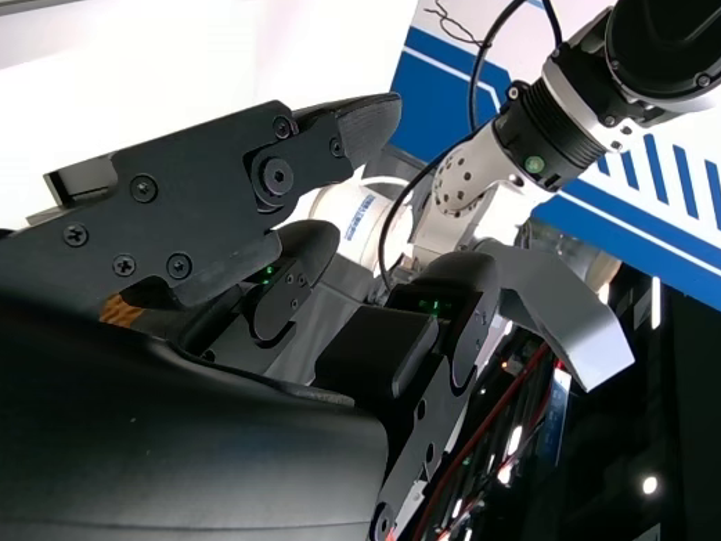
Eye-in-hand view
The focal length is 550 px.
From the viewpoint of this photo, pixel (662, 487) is 277 cm away.
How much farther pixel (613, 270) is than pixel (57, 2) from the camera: 118 cm.
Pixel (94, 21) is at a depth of 22 cm.
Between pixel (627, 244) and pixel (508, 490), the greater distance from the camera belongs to pixel (508, 490).
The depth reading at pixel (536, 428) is 418 cm.
